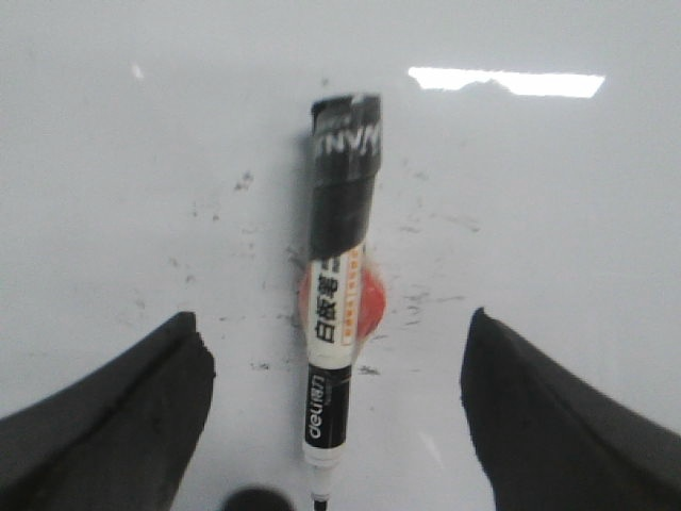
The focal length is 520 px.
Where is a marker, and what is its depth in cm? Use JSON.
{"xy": [346, 122], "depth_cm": 14.4}
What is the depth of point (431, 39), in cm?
16.2
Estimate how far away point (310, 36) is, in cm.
16.3
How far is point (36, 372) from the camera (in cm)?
19.6
